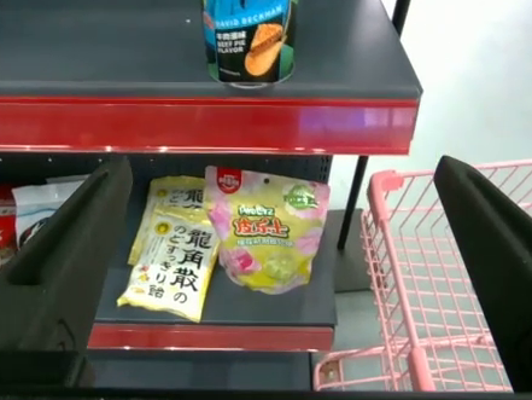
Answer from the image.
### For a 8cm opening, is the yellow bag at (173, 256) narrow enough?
no

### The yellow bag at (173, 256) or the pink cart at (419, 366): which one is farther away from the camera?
yellow bag

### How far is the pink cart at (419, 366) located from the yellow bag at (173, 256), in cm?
40.5

